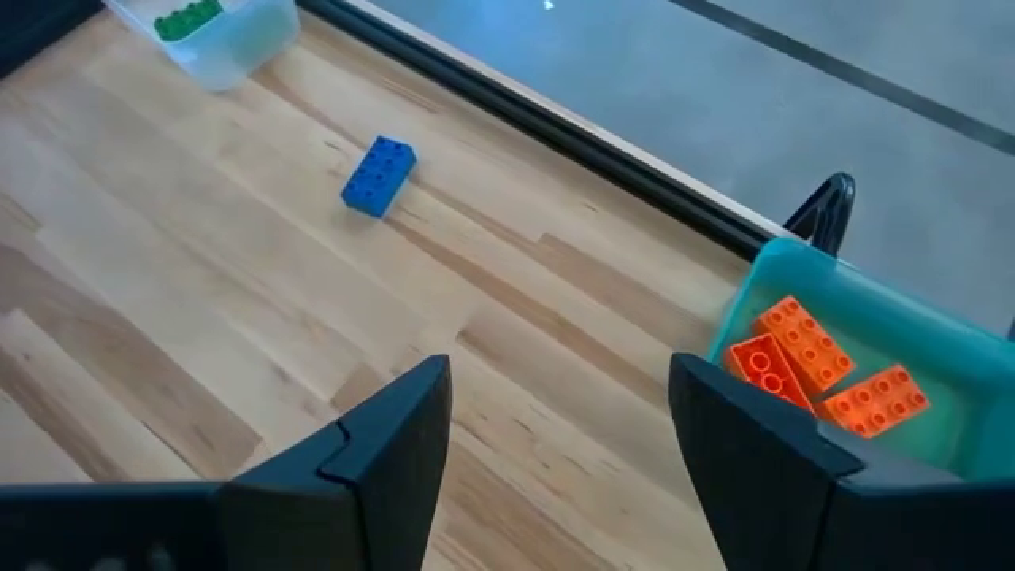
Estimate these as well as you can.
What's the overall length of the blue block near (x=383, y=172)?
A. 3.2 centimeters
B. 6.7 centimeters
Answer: B
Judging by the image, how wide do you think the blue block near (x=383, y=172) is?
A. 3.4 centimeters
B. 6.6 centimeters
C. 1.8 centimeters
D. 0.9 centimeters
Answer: A
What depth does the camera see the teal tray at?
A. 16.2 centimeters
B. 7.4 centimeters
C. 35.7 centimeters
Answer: C
